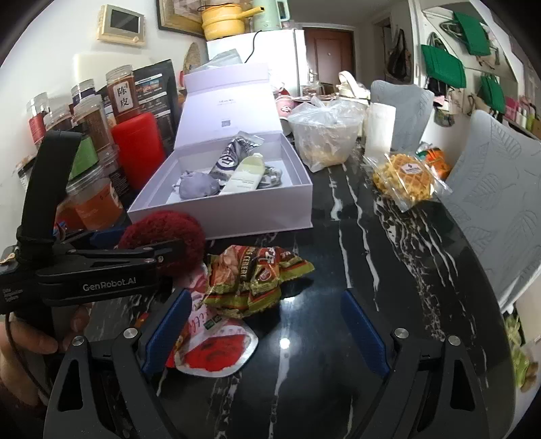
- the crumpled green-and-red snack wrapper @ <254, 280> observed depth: 14.4cm.
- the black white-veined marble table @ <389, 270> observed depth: 18.6cm.
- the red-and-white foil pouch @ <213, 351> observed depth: 14.0cm.
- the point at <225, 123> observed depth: 38.5cm.
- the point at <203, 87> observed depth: 44.0cm.
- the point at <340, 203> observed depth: 27.8cm.
